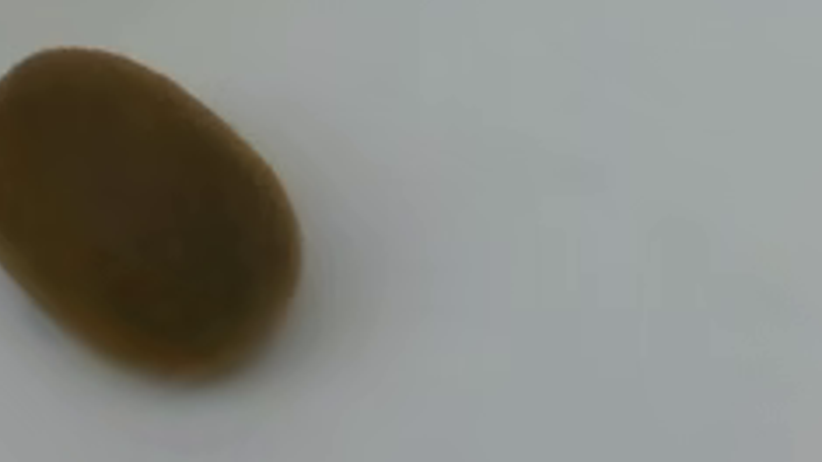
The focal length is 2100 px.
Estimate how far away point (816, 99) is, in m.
0.483
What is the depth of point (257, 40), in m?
0.507
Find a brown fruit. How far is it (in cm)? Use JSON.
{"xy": [131, 208], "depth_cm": 42.6}
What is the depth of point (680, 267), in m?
0.453
